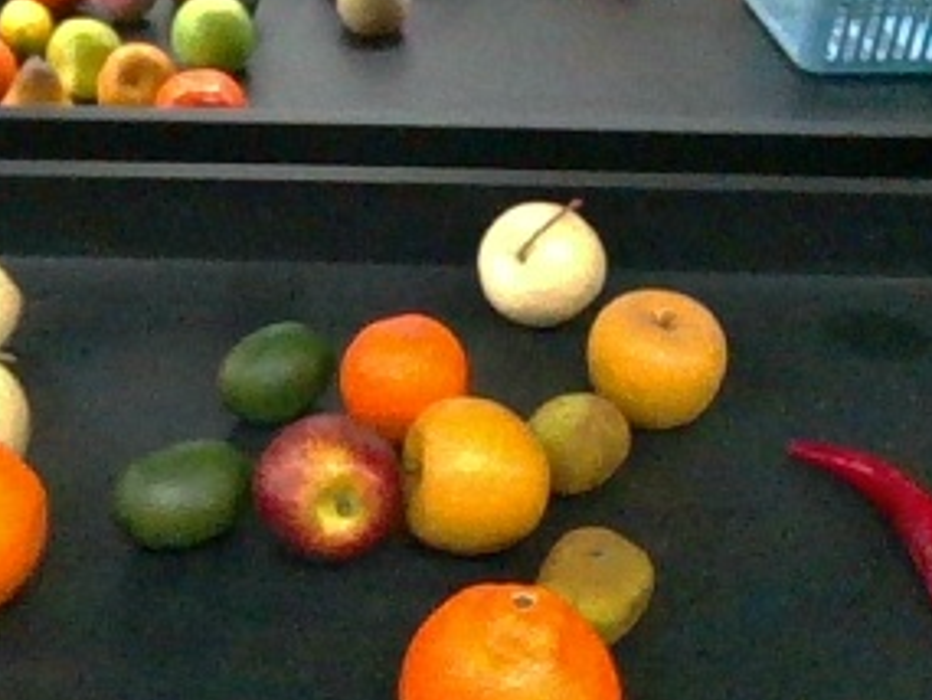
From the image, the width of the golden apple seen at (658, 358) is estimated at 8.4 cm.
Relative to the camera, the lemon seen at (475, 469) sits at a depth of 68.7 cm.
